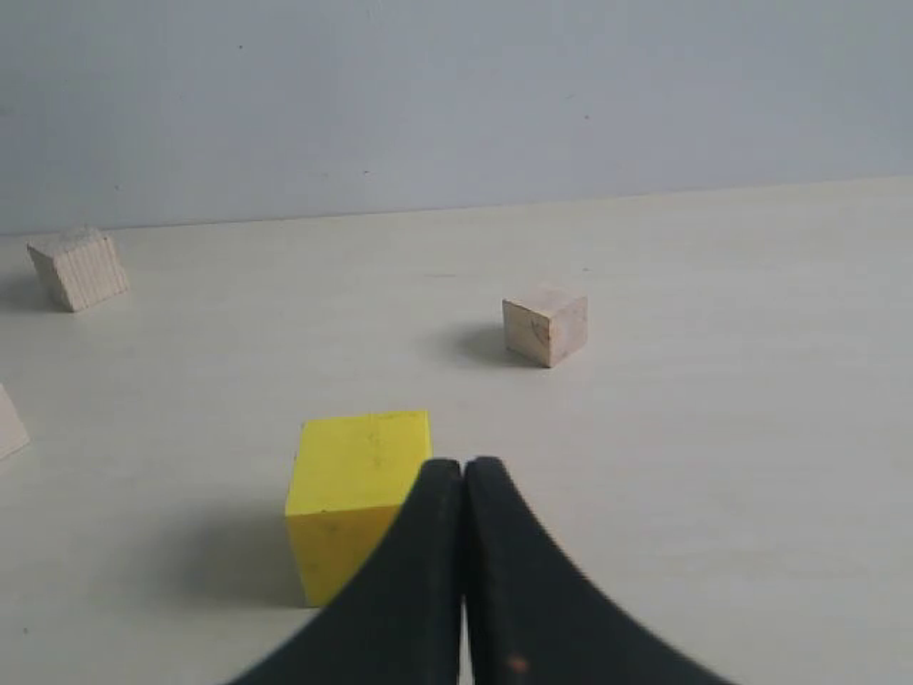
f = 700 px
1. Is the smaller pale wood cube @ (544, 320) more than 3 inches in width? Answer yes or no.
no
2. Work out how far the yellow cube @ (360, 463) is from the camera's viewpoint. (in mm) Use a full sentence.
Seen from the camera, the yellow cube @ (360, 463) lies at a depth of 310 millimetres.
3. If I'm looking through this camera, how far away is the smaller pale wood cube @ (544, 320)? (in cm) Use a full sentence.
In this image, the depth of the smaller pale wood cube @ (544, 320) is roughly 43.9 centimetres.
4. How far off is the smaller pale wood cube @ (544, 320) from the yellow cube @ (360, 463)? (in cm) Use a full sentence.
As the crow flies, the yellow cube @ (360, 463) to the smaller pale wood cube @ (544, 320) is 17.3 centimetres.
